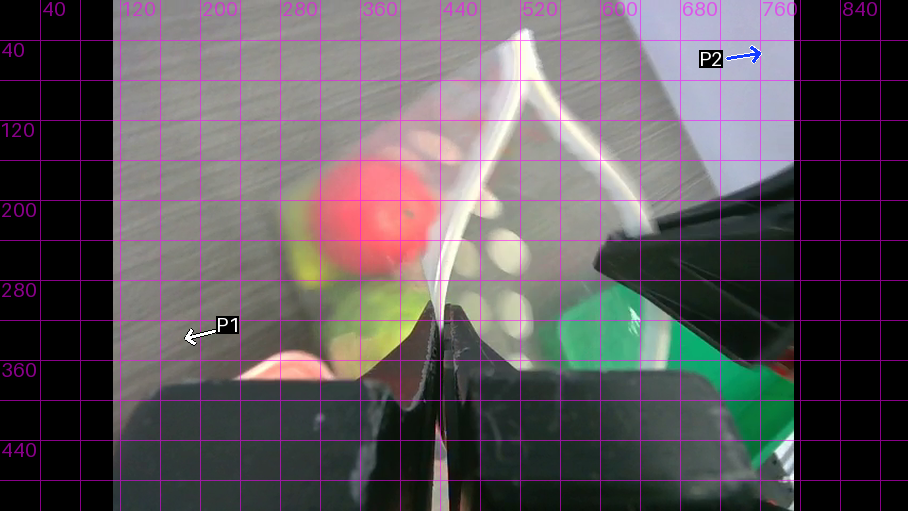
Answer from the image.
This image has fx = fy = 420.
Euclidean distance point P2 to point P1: 72cm
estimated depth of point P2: 54cm
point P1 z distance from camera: 33cm
